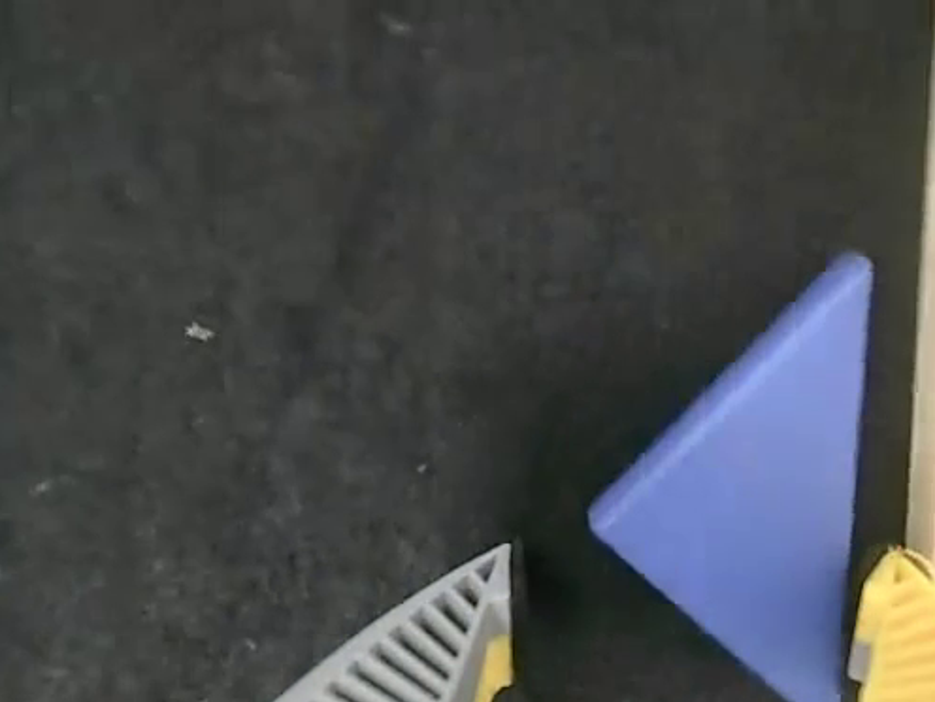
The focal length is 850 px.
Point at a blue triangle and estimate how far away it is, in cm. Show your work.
Location: (732, 514)
Edges: (621, 478), (852, 495)
Size in the image = sqrt((852 - 621)**2 + (495 - 478)**2) = 232 px
Physical size ~ 3.0 cm
Distance = focal length * physical size / size in the image = 850 * 3.0 / 232 = 11.0 cm
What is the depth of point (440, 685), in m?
0.098
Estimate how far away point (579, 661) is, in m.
0.122
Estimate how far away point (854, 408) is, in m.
0.107
